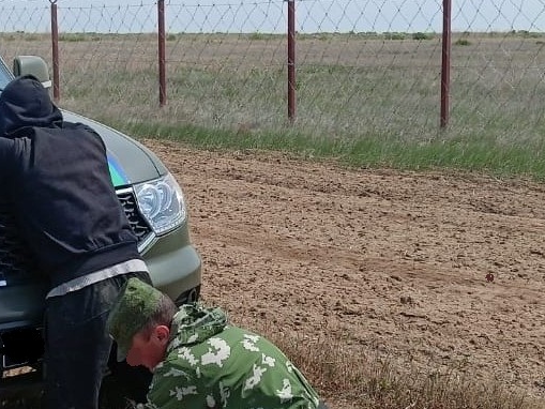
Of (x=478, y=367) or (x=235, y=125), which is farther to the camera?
(x=235, y=125)

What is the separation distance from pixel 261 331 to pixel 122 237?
8.64 feet

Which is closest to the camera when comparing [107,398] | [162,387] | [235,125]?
[162,387]

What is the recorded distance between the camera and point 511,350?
6351 mm

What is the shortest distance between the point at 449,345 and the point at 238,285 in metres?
1.84

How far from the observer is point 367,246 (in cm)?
893

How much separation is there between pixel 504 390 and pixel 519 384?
1.00ft

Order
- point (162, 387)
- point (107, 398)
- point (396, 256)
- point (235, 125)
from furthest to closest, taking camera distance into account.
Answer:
point (235, 125), point (396, 256), point (107, 398), point (162, 387)

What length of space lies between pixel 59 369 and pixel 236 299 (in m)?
3.46

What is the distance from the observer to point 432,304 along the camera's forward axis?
7.28 metres

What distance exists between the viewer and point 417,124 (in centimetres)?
1513

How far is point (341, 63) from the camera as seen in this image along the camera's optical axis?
38.4m

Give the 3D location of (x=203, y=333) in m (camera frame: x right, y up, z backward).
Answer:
(-0.22, -0.41, -3.81)

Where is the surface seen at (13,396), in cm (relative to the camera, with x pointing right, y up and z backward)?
(-91, -68, -426)

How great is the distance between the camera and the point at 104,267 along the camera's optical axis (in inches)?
162

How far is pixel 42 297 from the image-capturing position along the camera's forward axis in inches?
166

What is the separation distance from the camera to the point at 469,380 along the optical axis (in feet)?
18.6

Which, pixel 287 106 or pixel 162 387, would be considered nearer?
pixel 162 387

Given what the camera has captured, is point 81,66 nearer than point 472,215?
No

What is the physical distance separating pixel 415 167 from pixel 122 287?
8.59 metres

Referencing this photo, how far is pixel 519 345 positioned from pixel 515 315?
23.1 inches

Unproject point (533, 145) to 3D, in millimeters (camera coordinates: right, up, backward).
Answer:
(2911, 664, -13123)

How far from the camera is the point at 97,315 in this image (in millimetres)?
4075
